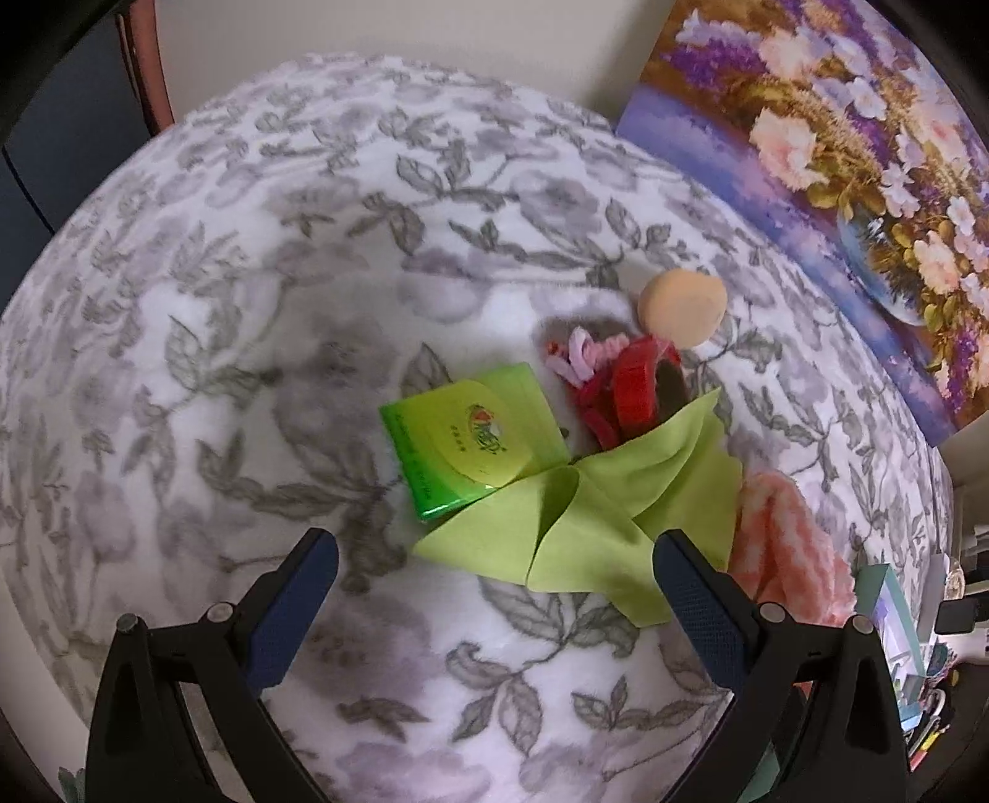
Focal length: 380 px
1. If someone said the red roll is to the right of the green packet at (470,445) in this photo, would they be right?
yes
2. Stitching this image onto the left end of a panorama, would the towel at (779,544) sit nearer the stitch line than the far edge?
yes
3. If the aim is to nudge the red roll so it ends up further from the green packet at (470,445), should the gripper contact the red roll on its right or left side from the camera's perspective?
left
